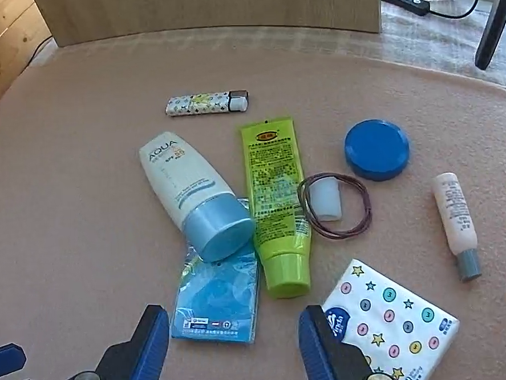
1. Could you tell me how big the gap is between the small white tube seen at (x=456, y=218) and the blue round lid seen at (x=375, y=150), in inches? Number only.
1
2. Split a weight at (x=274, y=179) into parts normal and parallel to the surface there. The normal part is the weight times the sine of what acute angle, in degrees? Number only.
86
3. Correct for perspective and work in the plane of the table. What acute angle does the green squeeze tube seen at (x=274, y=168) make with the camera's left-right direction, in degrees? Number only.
84
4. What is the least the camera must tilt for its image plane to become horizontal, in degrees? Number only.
35
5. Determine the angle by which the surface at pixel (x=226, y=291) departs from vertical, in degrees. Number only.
85
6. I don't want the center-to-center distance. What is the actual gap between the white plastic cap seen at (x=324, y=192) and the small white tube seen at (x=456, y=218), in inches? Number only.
3
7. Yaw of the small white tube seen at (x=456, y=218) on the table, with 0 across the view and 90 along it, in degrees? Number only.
84
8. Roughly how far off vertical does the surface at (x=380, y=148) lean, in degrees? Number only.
87
